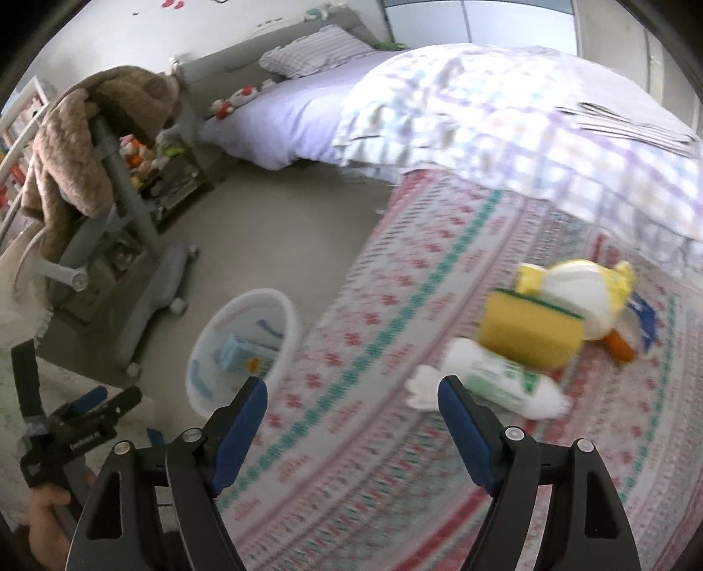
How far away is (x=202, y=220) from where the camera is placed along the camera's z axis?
1.170m

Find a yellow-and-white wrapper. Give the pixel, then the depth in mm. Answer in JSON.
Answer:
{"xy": [580, 290], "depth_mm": 168}

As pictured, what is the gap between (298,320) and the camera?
29.7 centimetres

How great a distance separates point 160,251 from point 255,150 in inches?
22.10

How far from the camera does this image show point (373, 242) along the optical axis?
1.072ft

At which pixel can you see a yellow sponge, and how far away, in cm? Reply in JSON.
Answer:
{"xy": [527, 338], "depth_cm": 17.5}

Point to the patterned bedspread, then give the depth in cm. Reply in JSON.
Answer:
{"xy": [396, 461], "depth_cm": 19.7}

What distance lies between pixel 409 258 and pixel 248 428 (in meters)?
0.257

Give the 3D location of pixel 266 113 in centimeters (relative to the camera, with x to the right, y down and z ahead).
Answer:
(-30.0, -67.2, 72.1)

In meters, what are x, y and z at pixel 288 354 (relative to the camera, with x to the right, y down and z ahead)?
(-0.066, 0.045, 0.265)

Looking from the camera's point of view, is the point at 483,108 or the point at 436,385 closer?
the point at 436,385

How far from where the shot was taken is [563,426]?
6.56 inches

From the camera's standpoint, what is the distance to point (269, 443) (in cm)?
22.7

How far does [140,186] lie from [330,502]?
5.479 feet

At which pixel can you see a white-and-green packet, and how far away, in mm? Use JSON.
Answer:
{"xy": [505, 382], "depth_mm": 175}

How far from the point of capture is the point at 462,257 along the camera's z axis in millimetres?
283

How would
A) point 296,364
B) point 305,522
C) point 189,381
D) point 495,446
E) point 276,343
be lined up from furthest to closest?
point 276,343, point 189,381, point 296,364, point 305,522, point 495,446

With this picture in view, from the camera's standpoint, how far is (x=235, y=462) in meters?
0.073

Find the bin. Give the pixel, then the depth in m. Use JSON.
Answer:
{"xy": [288, 316], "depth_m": 0.294}

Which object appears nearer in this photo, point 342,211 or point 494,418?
point 494,418

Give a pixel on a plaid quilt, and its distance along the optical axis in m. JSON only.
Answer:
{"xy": [505, 123], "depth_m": 0.248}

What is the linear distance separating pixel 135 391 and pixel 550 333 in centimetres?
35.8

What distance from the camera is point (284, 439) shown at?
0.228 m
